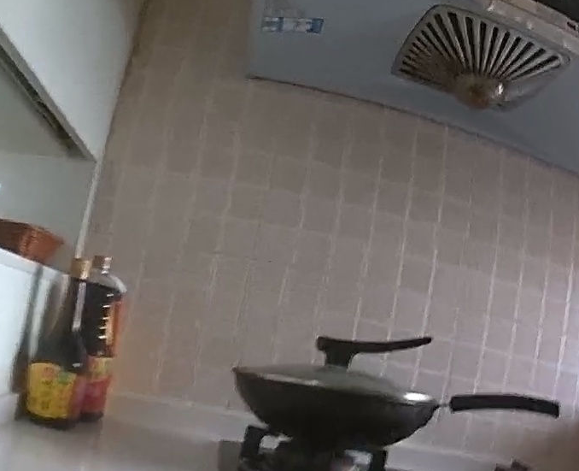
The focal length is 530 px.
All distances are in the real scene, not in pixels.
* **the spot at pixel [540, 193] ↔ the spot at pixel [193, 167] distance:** 81.5 centimetres
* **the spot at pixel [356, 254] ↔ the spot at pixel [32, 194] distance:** 68.0 centimetres
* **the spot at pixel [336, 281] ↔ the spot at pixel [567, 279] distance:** 59.2 centimetres
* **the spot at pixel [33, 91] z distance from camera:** 71.4 centimetres
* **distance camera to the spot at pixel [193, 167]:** 107.9 centimetres
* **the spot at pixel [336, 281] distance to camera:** 107.2 centimetres
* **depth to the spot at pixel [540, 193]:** 118.9 centimetres
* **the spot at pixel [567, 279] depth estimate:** 115.9 centimetres
